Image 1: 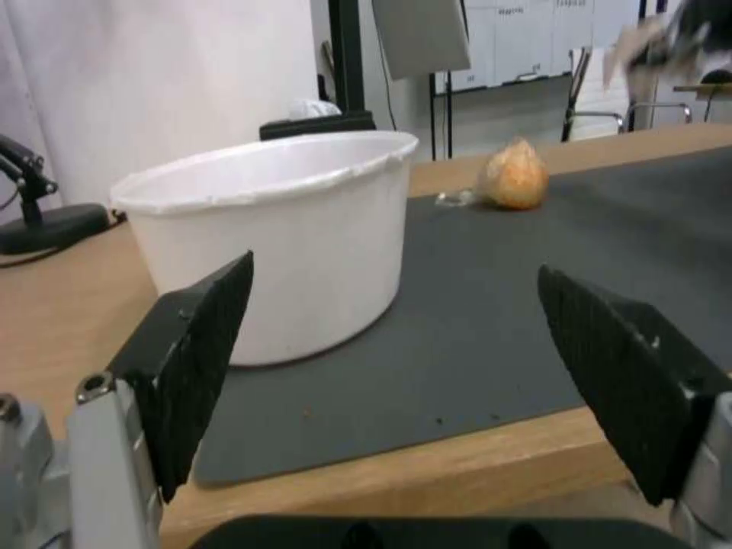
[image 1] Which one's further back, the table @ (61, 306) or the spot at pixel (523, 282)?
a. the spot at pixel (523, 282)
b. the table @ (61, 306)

b

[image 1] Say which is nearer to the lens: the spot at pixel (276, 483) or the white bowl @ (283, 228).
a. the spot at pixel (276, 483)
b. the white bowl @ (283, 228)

a

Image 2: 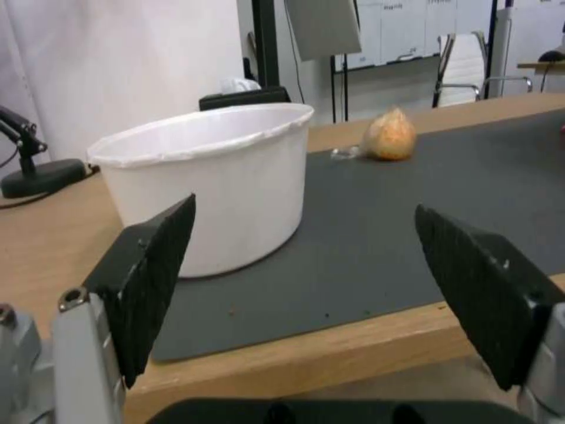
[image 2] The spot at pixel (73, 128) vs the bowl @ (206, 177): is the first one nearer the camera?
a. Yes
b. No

b

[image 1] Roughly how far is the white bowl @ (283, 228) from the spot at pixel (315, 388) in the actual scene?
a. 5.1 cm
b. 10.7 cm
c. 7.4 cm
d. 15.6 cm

c

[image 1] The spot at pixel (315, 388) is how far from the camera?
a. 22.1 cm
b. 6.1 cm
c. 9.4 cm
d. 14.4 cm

a

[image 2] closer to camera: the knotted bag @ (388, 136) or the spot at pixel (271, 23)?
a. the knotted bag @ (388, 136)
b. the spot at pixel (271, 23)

a

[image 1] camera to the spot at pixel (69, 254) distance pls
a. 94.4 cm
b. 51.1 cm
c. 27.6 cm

b

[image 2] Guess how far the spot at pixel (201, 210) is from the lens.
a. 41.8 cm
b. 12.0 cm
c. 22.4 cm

c

